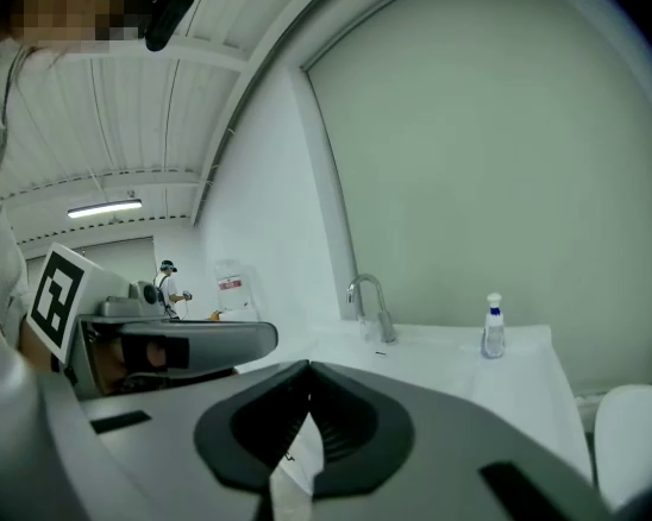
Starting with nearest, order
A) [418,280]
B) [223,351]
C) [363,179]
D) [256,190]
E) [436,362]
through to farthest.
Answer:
[223,351]
[436,362]
[418,280]
[363,179]
[256,190]

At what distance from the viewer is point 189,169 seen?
219.3cm

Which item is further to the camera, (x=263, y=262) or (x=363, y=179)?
(x=263, y=262)

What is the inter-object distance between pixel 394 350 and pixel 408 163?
72.8 cm

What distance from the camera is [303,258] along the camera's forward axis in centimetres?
97.5

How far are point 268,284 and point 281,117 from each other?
1183 mm

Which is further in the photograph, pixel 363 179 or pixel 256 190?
pixel 256 190

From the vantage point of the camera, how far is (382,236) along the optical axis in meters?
0.804

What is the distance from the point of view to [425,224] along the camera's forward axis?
667 mm

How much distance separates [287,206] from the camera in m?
1.041

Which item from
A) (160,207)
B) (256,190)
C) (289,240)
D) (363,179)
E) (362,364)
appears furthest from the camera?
(160,207)

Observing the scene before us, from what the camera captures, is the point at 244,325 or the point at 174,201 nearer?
the point at 244,325

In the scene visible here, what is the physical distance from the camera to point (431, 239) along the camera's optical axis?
0.657 m

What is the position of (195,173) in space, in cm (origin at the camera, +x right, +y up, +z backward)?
(-200.7, 141.6, -230.8)

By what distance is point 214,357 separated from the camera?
0.093m

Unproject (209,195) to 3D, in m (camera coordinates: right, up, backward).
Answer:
(-1.815, 1.062, -2.482)

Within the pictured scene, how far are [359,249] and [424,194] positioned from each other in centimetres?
38.7

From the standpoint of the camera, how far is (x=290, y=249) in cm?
105.7

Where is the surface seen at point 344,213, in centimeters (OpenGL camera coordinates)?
(9.7, 24.7, -93.3)

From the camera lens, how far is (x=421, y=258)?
688 millimetres

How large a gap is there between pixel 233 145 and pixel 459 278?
2.219 m

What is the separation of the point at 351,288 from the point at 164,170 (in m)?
3.160

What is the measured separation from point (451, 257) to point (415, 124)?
0.568 m
